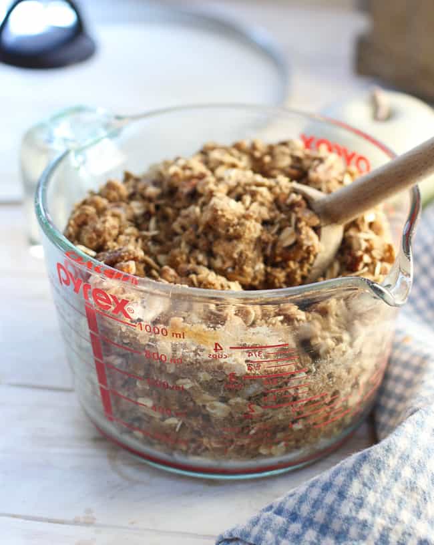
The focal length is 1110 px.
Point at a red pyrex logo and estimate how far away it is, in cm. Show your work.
Location: (93, 293)
Opposite edges: (57, 272), (130, 316)
Size in the image = √((130 − 57)² + (316 − 272)²) = 85 px
True size ≈ 3.6 cm
Depth = focal length × true size ÷ size in the image = 1110 × 3.6 ÷ 85 = 47.0 cm
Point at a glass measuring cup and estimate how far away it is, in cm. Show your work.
Location: (220, 338)
Opposite edges: (81, 148), (330, 450)
Size in the image = √((330 − 81)² + (450 − 148)²) = 391 px
True size ≈ 17.0 cm
Depth = focal length × true size ÷ size in the image = 1110 × 17.0 ÷ 391 = 48.3 cm
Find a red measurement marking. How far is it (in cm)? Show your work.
Location: (98, 360)
Opposite edges: (89, 306), (109, 419)
Size in the image = √((109 − 89)² + (419 − 306)²) = 115 px
True size ≈ 5.1 cm
Depth = focal length × true size ÷ size in the image = 1110 × 5.1 ÷ 115 = 49.2 cm
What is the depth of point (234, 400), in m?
0.472
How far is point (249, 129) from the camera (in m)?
0.616
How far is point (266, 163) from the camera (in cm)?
55.4
